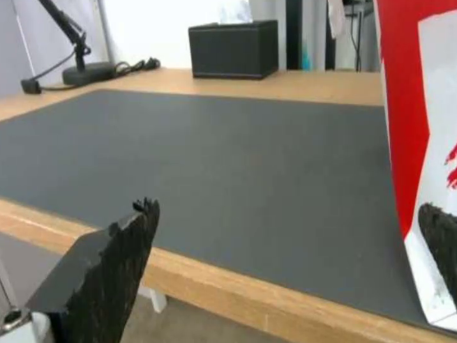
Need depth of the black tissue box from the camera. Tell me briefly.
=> About 75.3 cm from the camera.
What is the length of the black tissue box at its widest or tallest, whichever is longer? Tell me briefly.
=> I'd guess 22.6 cm.
